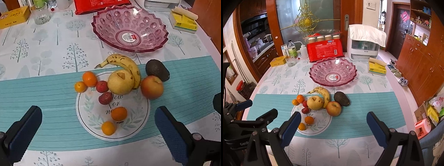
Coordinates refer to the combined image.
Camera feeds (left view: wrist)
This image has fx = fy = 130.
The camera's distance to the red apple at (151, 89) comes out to 32.2 centimetres.
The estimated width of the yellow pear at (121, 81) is 7.1 centimetres.
